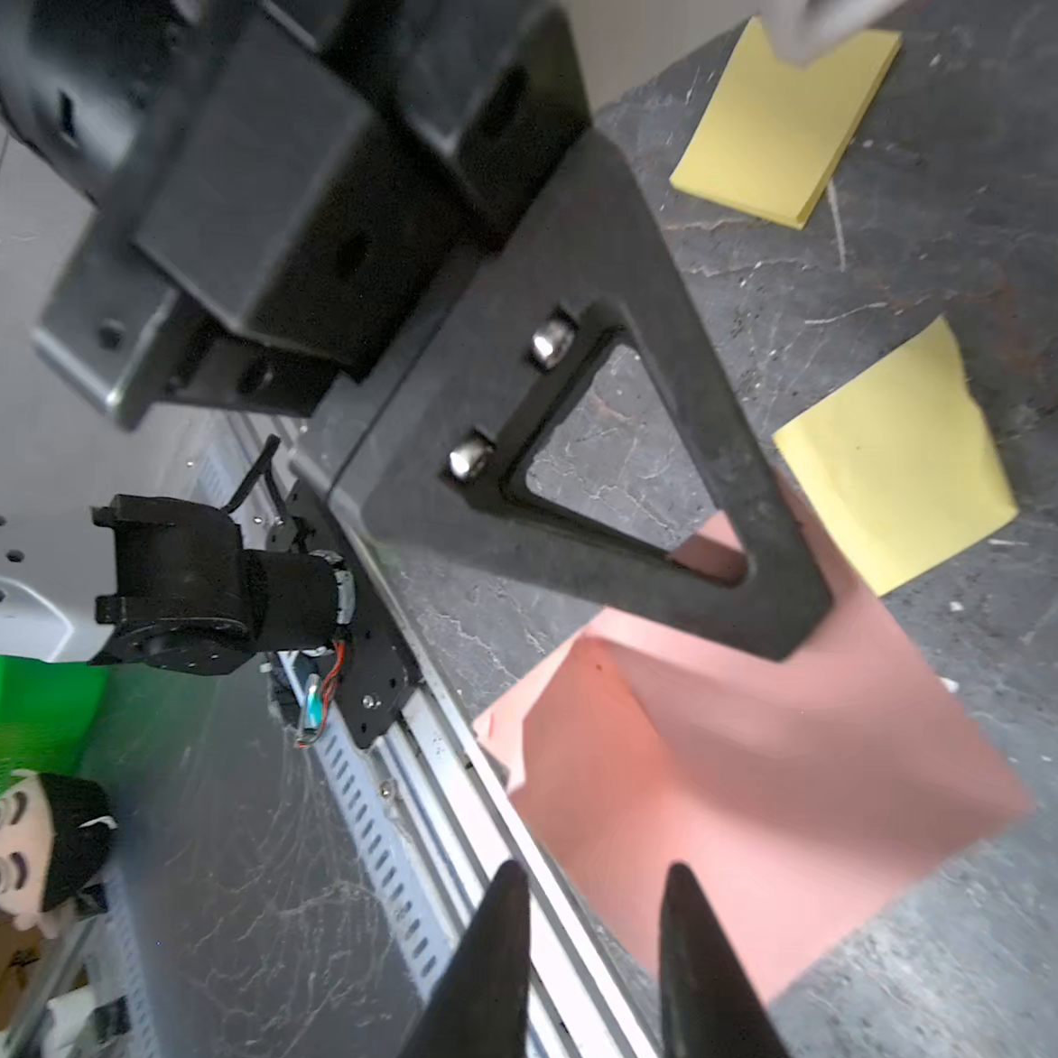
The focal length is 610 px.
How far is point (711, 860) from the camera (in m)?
0.117
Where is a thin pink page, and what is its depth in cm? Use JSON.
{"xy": [809, 776], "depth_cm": 11.1}
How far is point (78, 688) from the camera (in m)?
0.650
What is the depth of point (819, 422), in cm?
25.8
